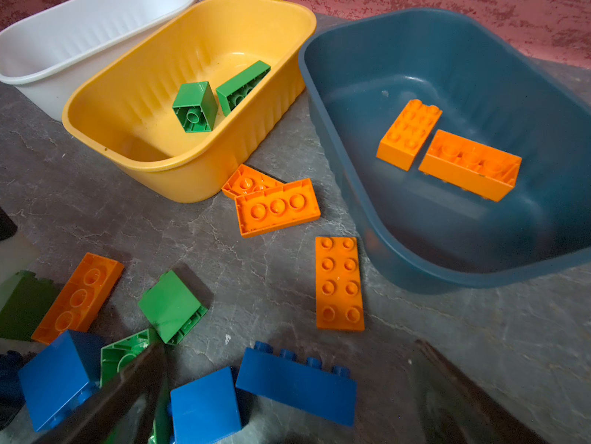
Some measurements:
<question>Relative to the gripper, how far over to the left or right is the blue brick @ [318, 392]?</question>
<answer>2.0cm to the right</answer>
<question>How do I reposition the tool tip sideways and up or down so it's aimed at the yellow-orange plastic tub @ [118, 114]?</question>
<answer>17.3cm to the left, 5.7cm up</answer>
<question>how far is the green brick @ [173, 310] off the gripper centerline, left or right?</question>
<answer>7.6cm to the left</answer>
<question>Based on the hand-eye camera, up or down to aim at the blue brick @ [318, 392]?</question>
<answer>Down</answer>
<question>Would moving the gripper 3.5cm in its pointing direction leave it still before the blue brick @ [318, 392]? Yes or no?</question>
<answer>No</answer>
